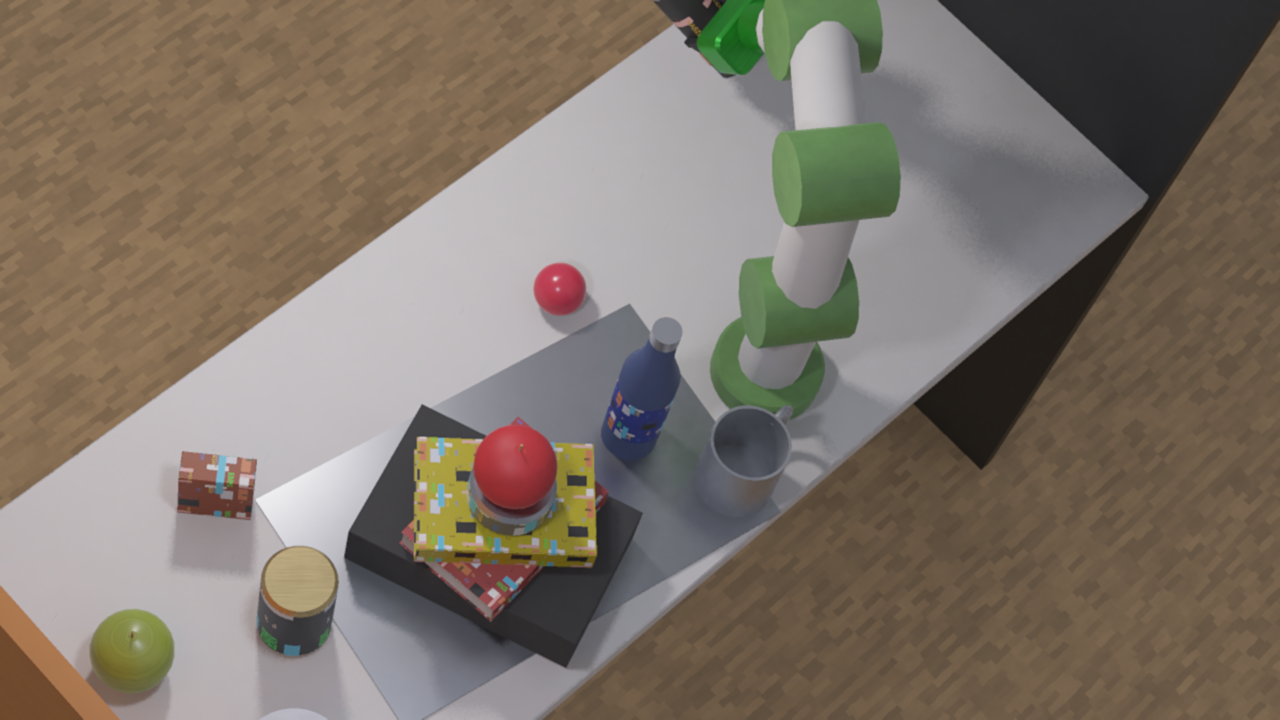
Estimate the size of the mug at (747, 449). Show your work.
Physical size ~ 11.7 cm
Opposite edges: (720, 513), (765, 409)
Size in the image = sqrt((765 - 720)**2 + (513 - 409)**2) = 113 px
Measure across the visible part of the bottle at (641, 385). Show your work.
Physical size ~ 5.9 cm
Opposite edges: (618, 377), (673, 398)
Size in the image = sqrt((673 - 618)**2 + (398 - 377)**2) = 59 px
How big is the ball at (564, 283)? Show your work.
Physical size ~ 5.6 cm
Opposite edges: (541, 307), (578, 270)
Size in the image = sqrt((578 - 541)**2 + (307 - 270)**2) = 52 px
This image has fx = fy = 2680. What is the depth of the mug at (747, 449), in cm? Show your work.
Distance from the camera = focal length * physical size / size in the image = 2680 * 11.7 / 113 = 277.5 cm
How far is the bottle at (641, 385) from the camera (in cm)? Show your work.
Distance from the camera = focal length * physical size / size in the image = 2680 * 5.9 / 59 = 268.0 cm
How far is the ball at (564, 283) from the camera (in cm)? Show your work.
Distance from the camera = focal length * physical size / size in the image = 2680 * 5.6 / 52 = 288.6 cm
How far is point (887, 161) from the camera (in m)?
2.53
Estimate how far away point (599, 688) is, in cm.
344.6
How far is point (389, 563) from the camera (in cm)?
265.1
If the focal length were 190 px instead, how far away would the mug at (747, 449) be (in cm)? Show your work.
Distance from the camera = focal length * physical size / size in the image = 190 * 11.7 / 113 = 19.7 cm
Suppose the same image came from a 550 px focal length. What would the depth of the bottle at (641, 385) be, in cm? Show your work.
Distance from the camera = focal length * physical size / size in the image = 550 * 5.9 / 59 = 55.0 cm
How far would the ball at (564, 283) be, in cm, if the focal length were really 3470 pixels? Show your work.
Distance from the camera = focal length * physical size / size in the image = 3470 * 5.6 / 52 = 373.7 cm
